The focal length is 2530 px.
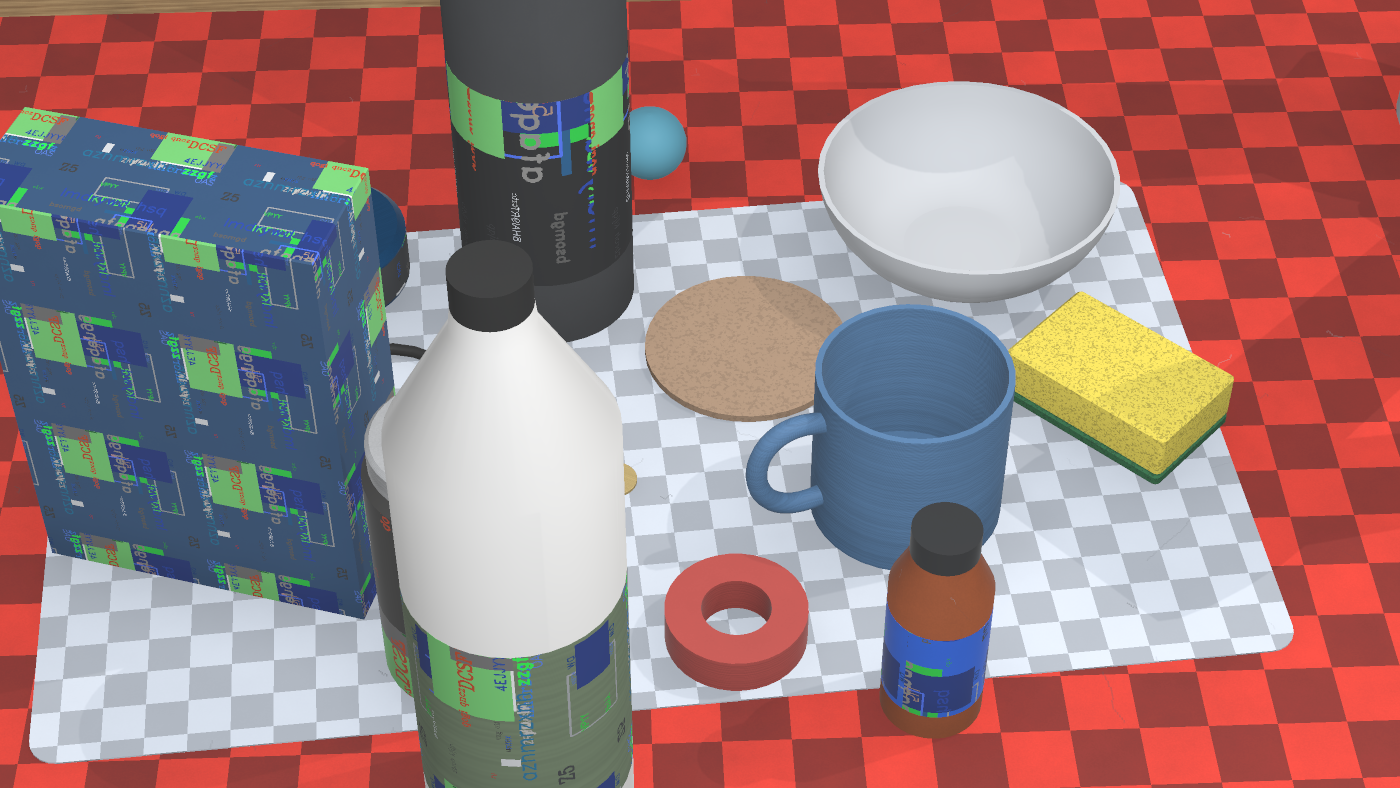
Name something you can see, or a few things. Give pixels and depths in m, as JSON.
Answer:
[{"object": "bowl", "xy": [968, 189], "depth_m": 1.371}, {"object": "mug", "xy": [904, 397], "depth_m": 1.227}]

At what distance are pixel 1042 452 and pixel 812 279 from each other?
0.546 ft

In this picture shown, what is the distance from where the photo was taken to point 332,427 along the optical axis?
107.4 centimetres

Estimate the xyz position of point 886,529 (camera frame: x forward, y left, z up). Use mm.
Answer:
(1165, -86, -62)

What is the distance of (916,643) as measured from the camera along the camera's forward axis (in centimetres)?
107.2

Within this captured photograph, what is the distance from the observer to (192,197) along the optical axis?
3.405 feet

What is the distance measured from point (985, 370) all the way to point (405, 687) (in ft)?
1.006

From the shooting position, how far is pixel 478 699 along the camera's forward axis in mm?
968

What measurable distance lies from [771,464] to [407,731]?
0.231m

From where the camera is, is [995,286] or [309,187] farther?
[995,286]

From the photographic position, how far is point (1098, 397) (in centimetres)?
122.0

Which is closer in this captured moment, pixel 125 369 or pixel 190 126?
pixel 125 369

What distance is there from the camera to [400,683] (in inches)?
44.27

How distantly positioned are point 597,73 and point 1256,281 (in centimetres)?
37.9

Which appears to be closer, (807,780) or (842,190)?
(807,780)

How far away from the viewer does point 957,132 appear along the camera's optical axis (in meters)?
1.372

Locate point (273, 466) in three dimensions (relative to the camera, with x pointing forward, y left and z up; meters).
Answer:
(1.103, 0.186, -0.032)

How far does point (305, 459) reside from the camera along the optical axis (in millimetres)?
1094
